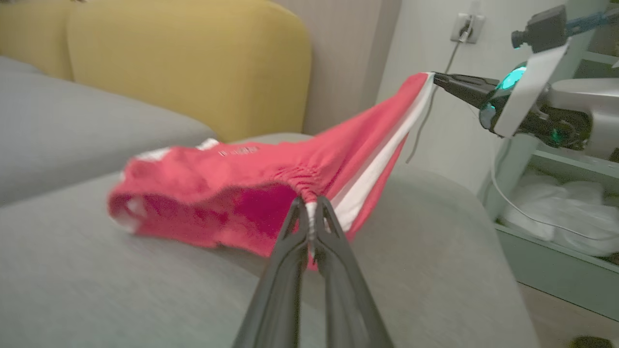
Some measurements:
Checking pixel [59, 70] against pixel [508, 22], the one with less depth is pixel [508, 22].
From where the picture was taken, pixel [508, 333] is about 17.2 centimetres away.
Pixel [194, 314] has a depth from the camera of 12.7 centimetres.
The range from the camera to pixel [236, 26] is 56.4 centimetres.
Taking depth into account, pixel [194, 314] and pixel [508, 22] are 111.8 centimetres apart.
In the depth comparison of pixel [210, 93] and pixel [204, 316], the closer one is pixel [204, 316].
